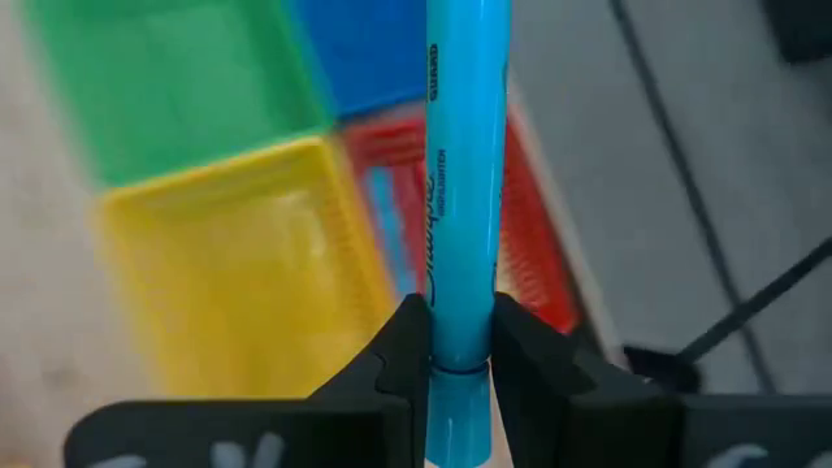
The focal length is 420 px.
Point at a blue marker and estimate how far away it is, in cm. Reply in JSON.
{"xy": [469, 24], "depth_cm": 7.8}
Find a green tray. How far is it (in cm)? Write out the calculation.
Position in the image: (186, 89)
Edge pixels: (61, 96), (293, 32)
Apparent span = sqrt((293 - 61)^2 + (96 - 32)^2) = 241 px
Real span: about 13.5 cm
Distance from the camera = focal length * real span / apparent span = 420 * 13.5 / 241 = 23.5 cm
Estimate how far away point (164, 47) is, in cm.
25.2
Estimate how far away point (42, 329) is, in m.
0.22
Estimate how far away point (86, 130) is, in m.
0.23
